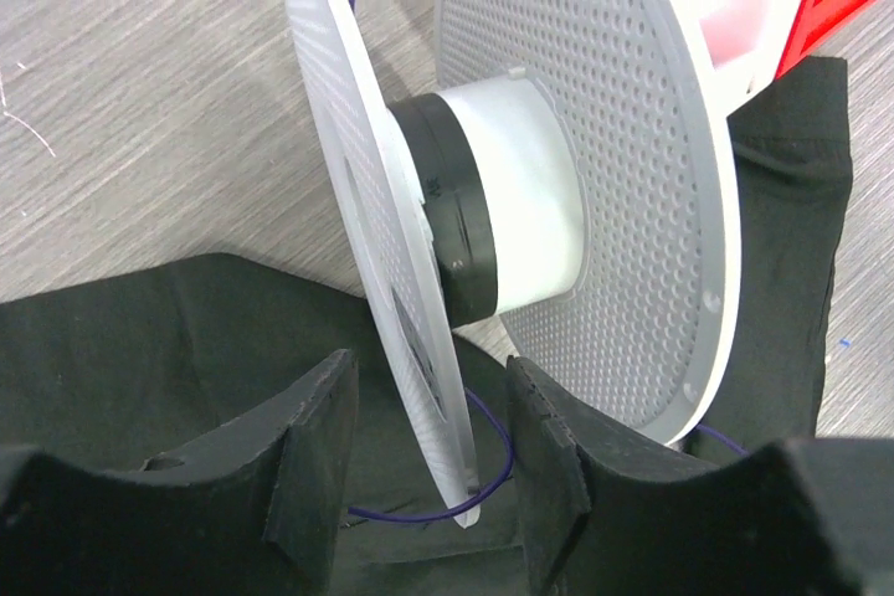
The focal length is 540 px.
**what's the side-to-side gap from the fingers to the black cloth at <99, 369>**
For the black cloth at <99, 369>: 16.2 centimetres to the left.

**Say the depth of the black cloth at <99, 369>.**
About 25.9 centimetres from the camera.

